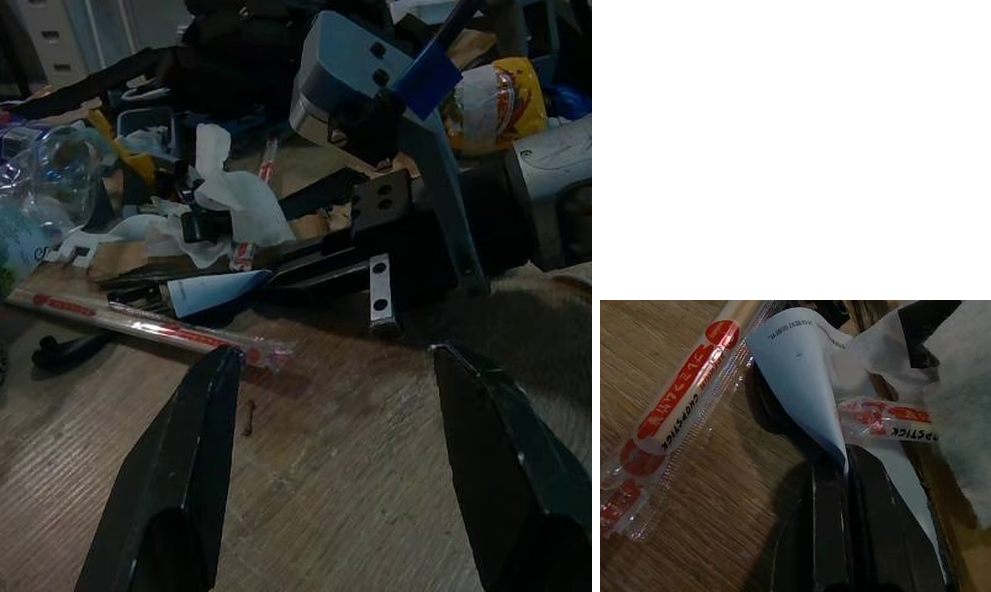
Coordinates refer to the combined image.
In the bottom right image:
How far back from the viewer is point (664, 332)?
13.9 cm

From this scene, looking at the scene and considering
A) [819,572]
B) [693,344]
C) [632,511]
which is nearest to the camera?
[819,572]

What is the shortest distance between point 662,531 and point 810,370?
0.055 meters

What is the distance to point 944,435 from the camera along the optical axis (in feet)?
0.350

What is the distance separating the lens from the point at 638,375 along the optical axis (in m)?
0.130

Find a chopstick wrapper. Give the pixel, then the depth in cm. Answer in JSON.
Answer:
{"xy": [704, 373], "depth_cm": 12.1}

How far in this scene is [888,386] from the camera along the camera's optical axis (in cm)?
12.0

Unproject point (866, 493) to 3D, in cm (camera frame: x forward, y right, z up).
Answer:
(8.3, 1.4, -0.9)

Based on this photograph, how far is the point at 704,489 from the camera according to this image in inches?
4.48

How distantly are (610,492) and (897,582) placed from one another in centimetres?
7.3

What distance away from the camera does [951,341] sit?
104 mm

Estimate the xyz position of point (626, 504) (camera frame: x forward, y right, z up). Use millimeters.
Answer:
(104, -41, -14)

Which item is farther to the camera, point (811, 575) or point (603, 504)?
point (603, 504)

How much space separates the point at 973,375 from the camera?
0.101m

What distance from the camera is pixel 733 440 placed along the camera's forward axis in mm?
122

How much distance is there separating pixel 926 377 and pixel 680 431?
2.75 inches

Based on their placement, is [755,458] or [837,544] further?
[755,458]
